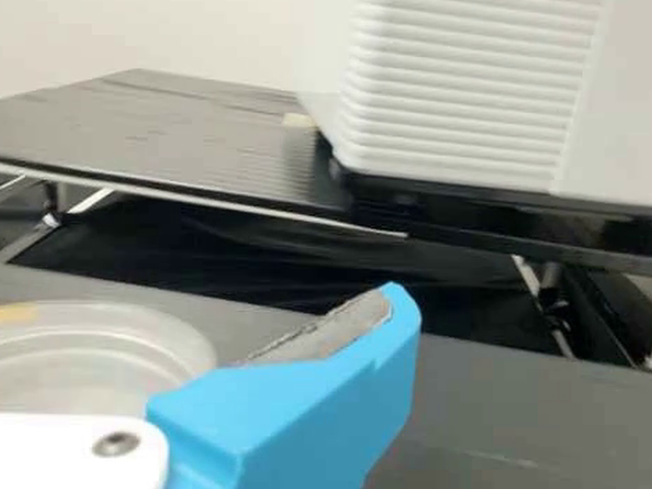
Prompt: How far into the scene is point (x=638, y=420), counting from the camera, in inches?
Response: Roughly 9.3 inches from the viewpoint.

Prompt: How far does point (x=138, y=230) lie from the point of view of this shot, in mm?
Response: Looks like 848 millimeters.

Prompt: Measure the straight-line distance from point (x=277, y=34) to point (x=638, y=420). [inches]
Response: roughly 39.3 inches

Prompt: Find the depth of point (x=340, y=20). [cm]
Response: Roughly 41.4 centimeters from the viewpoint.

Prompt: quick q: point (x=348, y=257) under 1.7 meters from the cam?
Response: yep

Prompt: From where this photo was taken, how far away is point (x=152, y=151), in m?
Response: About 0.537 meters.

